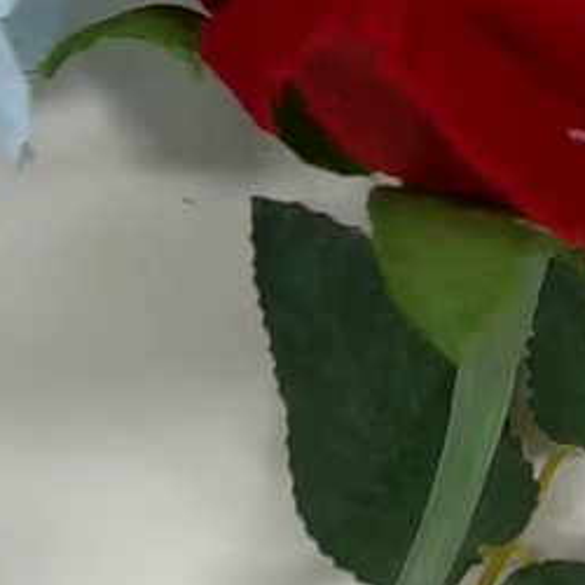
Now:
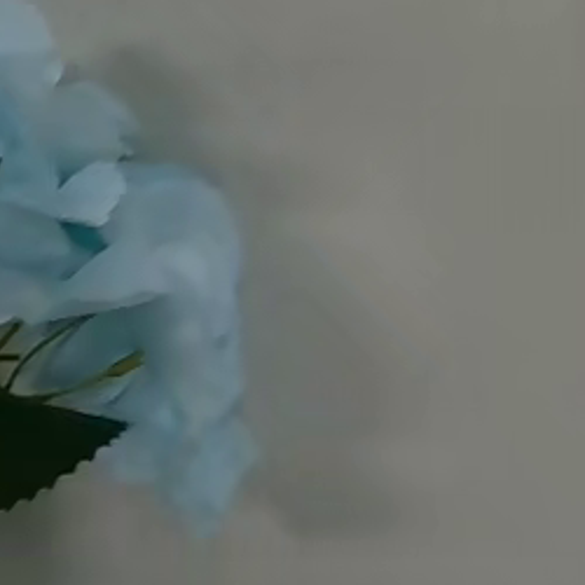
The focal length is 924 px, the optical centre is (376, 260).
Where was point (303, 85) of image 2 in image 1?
out of view
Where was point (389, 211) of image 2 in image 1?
out of view
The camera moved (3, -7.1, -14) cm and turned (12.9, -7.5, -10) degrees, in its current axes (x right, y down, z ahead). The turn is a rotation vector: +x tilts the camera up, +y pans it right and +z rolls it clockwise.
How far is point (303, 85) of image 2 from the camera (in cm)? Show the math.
Match in image 1: out of view, so can't triangulate
Depth by eye ~ 23.7 cm
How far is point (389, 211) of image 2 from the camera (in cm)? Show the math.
Match in image 1: out of view, so can't triangulate
Depth by eye ~ 23.6 cm
